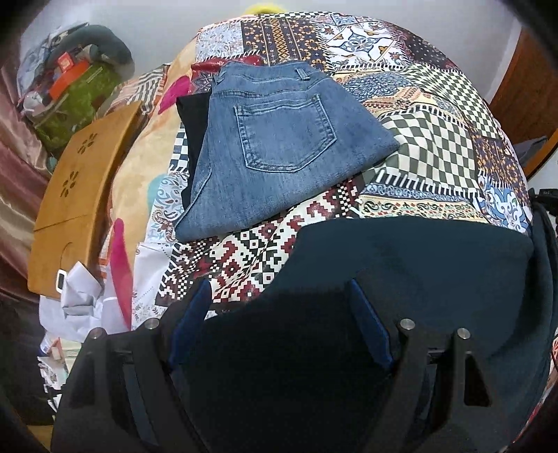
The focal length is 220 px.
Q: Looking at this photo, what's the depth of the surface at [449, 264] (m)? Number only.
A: 0.108
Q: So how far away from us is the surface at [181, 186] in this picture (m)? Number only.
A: 0.272
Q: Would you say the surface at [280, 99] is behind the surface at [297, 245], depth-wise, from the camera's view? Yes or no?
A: yes
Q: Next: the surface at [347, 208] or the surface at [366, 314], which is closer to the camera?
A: surface at [366, 314]
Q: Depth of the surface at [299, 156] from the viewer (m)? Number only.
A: 0.223
